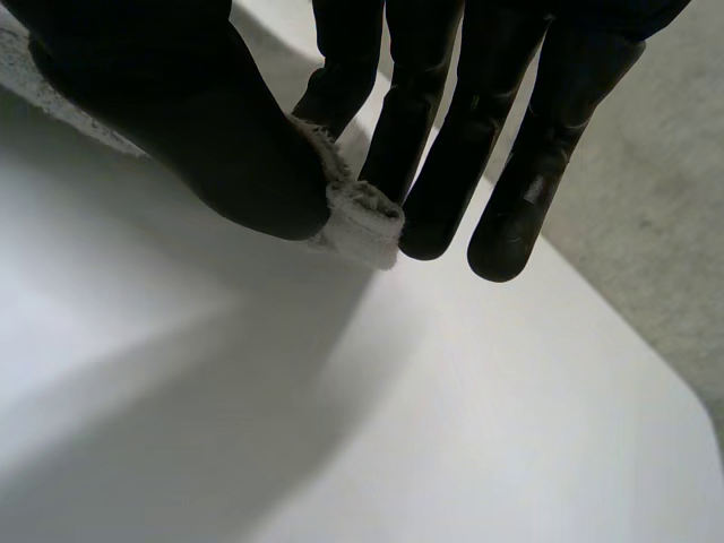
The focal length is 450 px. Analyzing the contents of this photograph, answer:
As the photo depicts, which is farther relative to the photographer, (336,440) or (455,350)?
(455,350)

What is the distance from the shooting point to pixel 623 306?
24.41 inches

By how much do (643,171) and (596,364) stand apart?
0.276 metres

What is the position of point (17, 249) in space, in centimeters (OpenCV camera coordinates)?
(-14.1, -0.8, 18.2)

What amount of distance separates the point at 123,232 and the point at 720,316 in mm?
680

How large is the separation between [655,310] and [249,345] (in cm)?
59.7

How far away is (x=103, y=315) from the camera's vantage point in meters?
0.185

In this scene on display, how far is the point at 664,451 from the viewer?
420 mm

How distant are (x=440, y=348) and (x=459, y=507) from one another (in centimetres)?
10.4

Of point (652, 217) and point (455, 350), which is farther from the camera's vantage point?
point (652, 217)

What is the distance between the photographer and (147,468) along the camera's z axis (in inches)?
6.27

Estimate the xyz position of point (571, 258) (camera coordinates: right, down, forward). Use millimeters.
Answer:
(308, -13, 639)

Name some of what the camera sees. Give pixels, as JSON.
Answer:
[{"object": "towel", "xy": [362, 221]}]

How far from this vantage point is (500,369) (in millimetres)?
339

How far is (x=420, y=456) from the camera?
0.239 meters

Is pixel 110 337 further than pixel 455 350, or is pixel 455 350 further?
pixel 455 350

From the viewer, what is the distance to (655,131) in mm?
548

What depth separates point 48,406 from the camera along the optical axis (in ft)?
0.502
